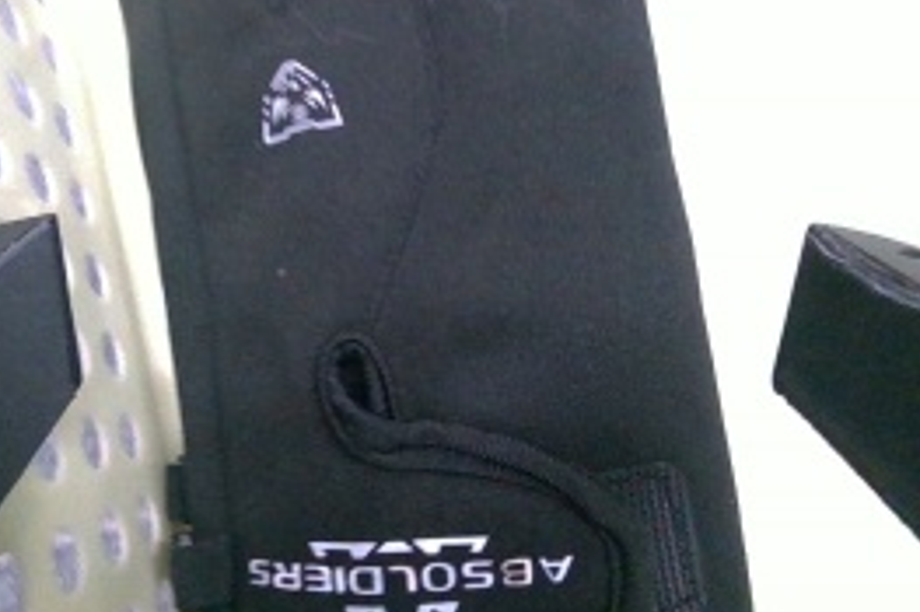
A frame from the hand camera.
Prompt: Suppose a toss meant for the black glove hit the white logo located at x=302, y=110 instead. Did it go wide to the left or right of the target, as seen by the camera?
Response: left

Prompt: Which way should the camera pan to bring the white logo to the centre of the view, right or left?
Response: left

